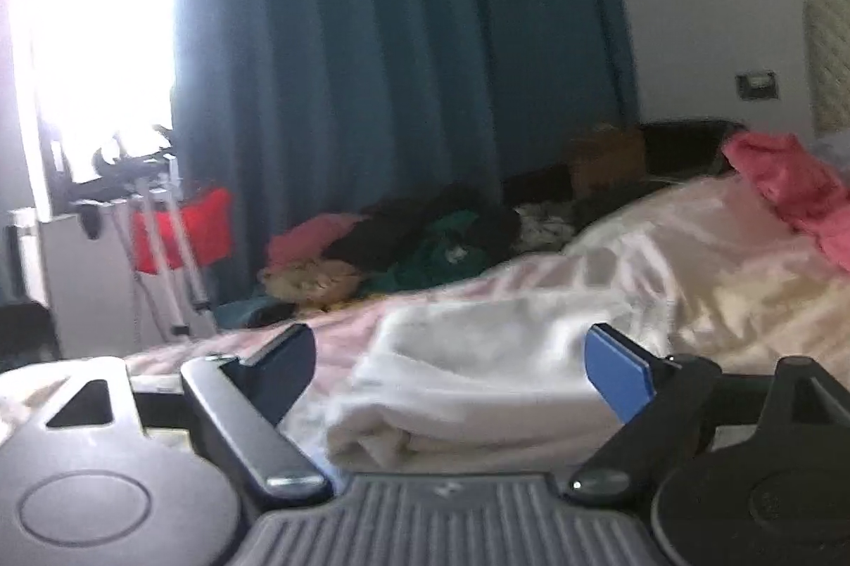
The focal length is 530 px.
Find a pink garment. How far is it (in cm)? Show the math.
Position in the image: (307, 239)
Edges: (267, 261), (358, 216)
Span in pixels = √((358 − 267)² + (261 − 216)²) = 102 px
True span ≈ 32.0 cm
Distance from the camera = focal length × true span / span in pixels = 530 × 32.0 / 102 = 166.3 cm
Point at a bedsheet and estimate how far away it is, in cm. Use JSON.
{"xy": [713, 277], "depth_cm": 64.8}
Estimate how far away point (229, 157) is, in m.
1.647
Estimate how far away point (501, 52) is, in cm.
181.5
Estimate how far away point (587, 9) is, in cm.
185.4
